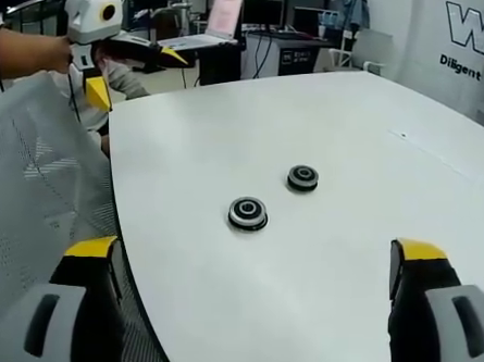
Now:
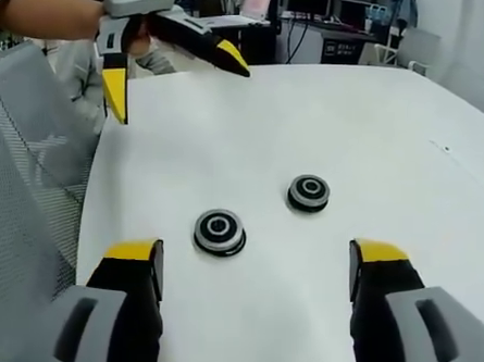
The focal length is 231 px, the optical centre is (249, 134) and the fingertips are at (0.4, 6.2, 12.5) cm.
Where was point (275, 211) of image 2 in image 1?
[279, 193]
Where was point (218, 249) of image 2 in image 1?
[249, 225]
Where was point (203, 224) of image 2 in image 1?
[236, 207]
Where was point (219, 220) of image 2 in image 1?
[247, 203]
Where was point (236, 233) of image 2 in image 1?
[261, 211]
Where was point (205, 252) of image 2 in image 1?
[237, 229]
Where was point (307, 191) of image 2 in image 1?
[302, 176]
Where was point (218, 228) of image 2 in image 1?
[247, 209]
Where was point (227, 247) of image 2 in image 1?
[256, 222]
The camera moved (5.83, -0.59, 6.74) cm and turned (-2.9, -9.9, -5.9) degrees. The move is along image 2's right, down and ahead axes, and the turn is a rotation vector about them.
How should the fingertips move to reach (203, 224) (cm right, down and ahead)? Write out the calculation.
Same point in image 1: (236, 207)
Lens distortion: small
With the camera's turn undone = (236, 207) rotated by (2.9, 9.9, 5.9) degrees = (269, 195)
Shift in x = 269 - 203 = 66 px
Pixels from centre = 269 - 249 = 20 px
Depth = (focal length * move right - pixels from centre * move ahead) / shift = (231 * 5.83 - 20 * 6.74) / 66 = (1346.73 - 134.8) / 66 = 1211.93 / 66 = 18.4 cm
Right of the camera: about -3.9 cm
Down from the camera: about 7.7 cm
From the fingertips = (right, down, depth) - fingertips = (-3.9, 7.7, 18.4) - (0.4, 6.2, 12.5) = (-4.3, 1.5, 5.9) cm
Would closing now pinch that exact spot? no
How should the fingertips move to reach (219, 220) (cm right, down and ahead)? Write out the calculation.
Same point in image 1: (247, 203)
Lens distortion: small
With the camera's turn undone = (247, 203) rotated by (2.9, 9.9, 5.9) degrees = (280, 193)
Shift in x = 280 - 219 = 61 px
Pixels from centre = 280 - 249 = 31 px
Depth = (focal length * move right - pixels from centre * move ahead) / shift = (231 * 5.83 - 31 * 6.74) / 61 = (1346.73 - 208.94) / 61 = 1137.79 / 61 = 18.7 cm
Right of the camera: about -2.6 cm
Down from the camera: about 7.3 cm
From the fingertips = (right, down, depth) - fingertips = (-2.6, 7.3, 18.7) - (0.4, 6.2, 12.5) = (-3.0, 1.1, 6.2) cm
Would closing now pinch that exact spot? no
